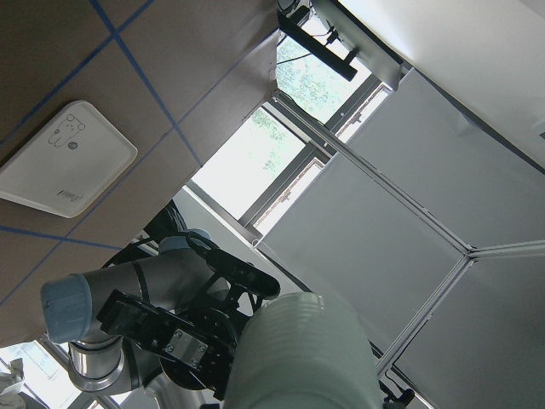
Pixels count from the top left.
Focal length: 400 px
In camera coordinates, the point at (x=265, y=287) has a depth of 410 mm.
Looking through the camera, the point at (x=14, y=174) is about 678 mm away.
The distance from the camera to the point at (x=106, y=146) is 847 mm.
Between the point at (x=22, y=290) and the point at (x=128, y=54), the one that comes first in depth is the point at (x=128, y=54).
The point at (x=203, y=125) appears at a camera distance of 1179 mm.
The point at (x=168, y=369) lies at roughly 340 mm from the camera.
